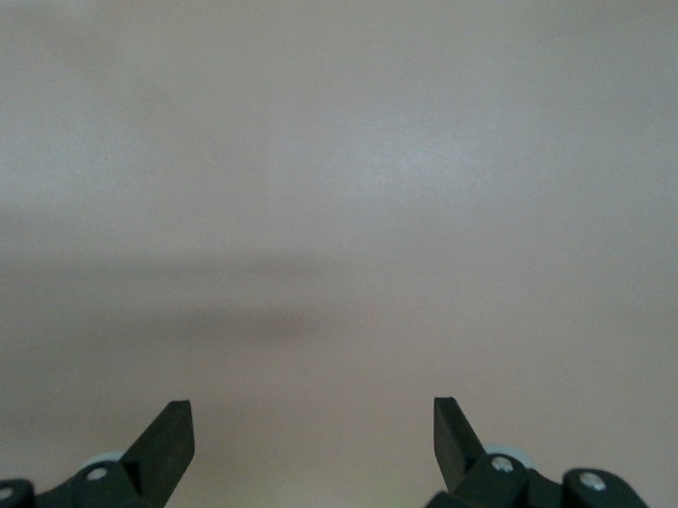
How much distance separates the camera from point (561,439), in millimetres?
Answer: About 666 millimetres.
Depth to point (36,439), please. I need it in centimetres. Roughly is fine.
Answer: About 67 centimetres.
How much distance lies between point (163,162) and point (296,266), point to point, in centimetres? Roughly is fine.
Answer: About 25 centimetres.
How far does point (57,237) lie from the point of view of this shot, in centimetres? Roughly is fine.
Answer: About 63 centimetres.
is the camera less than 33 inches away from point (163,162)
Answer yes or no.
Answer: Yes.
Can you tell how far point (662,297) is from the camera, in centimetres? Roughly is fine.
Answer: About 63 centimetres.
